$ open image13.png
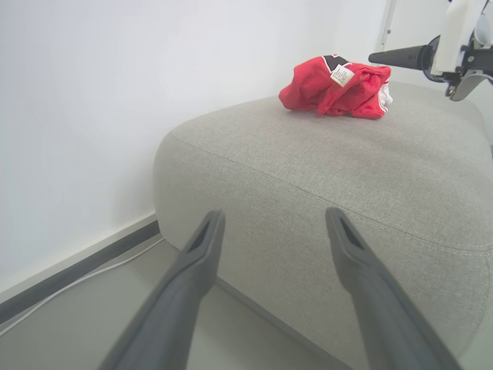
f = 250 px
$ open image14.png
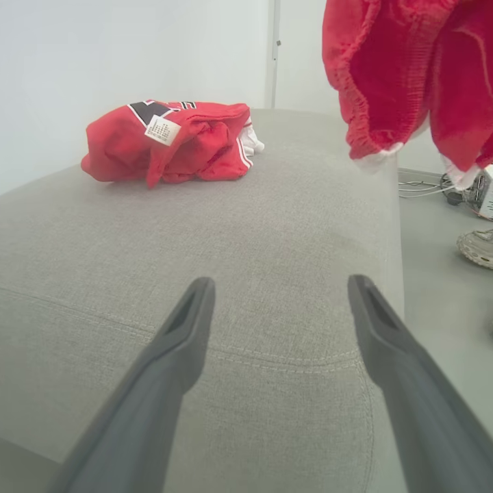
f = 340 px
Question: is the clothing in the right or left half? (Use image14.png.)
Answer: Left.

